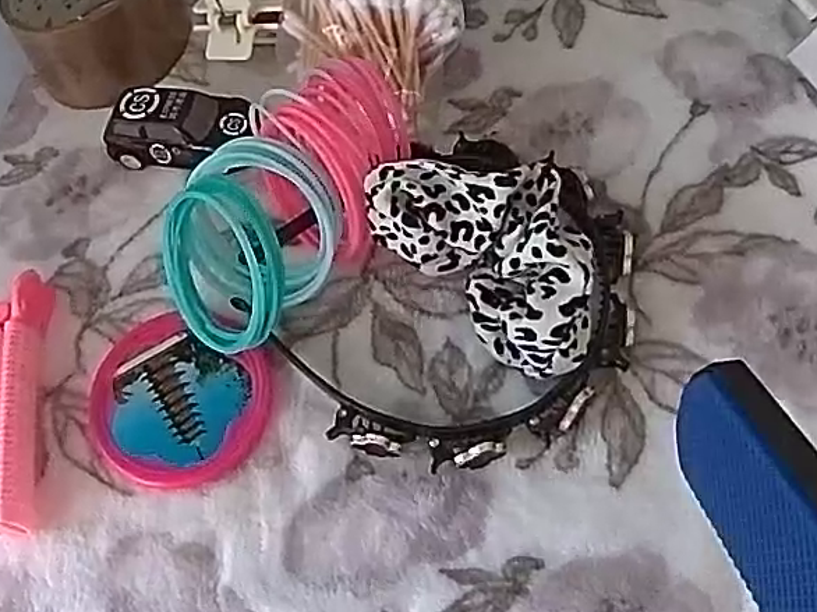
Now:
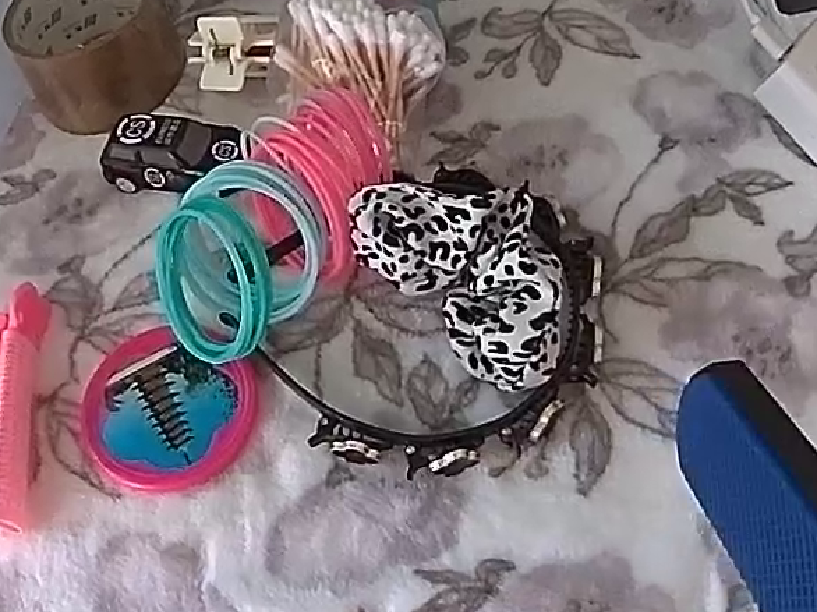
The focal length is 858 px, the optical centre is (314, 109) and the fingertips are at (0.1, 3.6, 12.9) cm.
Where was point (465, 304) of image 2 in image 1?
[490, 286]
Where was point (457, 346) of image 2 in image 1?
[482, 331]
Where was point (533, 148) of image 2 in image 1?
[556, 115]
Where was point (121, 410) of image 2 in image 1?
[130, 402]
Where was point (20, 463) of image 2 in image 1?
[26, 460]
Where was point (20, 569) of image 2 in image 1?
[29, 571]
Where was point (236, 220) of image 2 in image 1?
[245, 202]
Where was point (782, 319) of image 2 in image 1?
out of view
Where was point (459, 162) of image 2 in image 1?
[480, 131]
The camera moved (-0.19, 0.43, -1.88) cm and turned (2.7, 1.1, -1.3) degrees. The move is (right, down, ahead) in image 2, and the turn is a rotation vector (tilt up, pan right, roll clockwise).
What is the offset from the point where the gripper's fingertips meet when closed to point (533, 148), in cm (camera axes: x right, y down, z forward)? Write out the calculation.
Same point in image 1: (556, 115)
Lens distortion: too large to triangulate
Estimated depth ≈ 36.7 cm
Right of the camera ≈ 9.6 cm
Down from the camera ≈ 1.7 cm
Offset = (right, down, depth) - fingertips = (9.6, 1.7, 36.7) - (0.1, 3.6, 12.9) = (9.5, -1.9, 23.8) cm
Between the fingers? no
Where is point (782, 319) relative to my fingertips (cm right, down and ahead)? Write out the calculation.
Same point in image 1: out of view, so can't triangulate
Estimated depth ≈ 28.4 cm
Right of the camera ≈ 17.8 cm
Down from the camera ≈ 8.0 cm
Offset = (right, down, depth) - fingertips = (17.8, 8.0, 28.4) - (0.1, 3.6, 12.9) = (17.7, 4.4, 15.5) cm
Between the fingers? no
